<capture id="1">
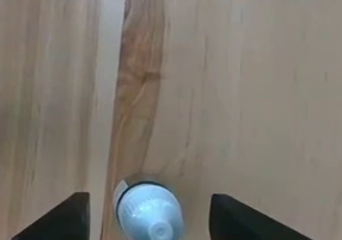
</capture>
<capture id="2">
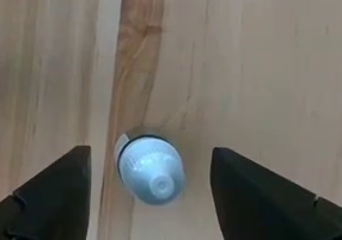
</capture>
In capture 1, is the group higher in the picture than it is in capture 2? no
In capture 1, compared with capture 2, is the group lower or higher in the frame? lower
